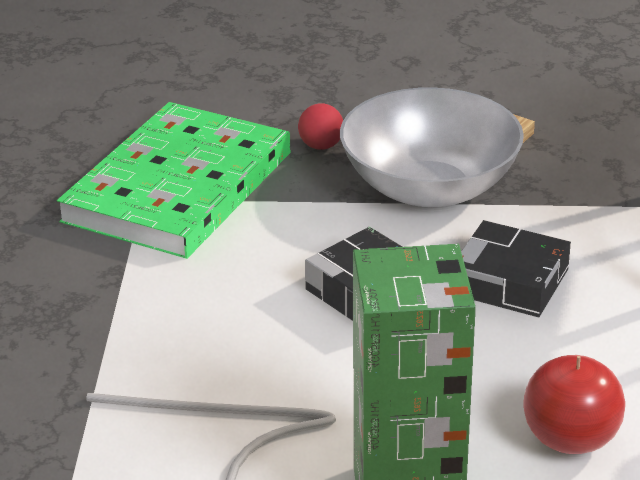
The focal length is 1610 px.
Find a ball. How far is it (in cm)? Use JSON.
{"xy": [320, 126], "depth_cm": 147.6}
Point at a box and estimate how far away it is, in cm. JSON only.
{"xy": [514, 267], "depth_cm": 129.5}
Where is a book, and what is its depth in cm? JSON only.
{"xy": [175, 179], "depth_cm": 142.3}
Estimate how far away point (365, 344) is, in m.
0.996
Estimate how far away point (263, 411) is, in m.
1.191
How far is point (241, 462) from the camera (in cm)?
114.6
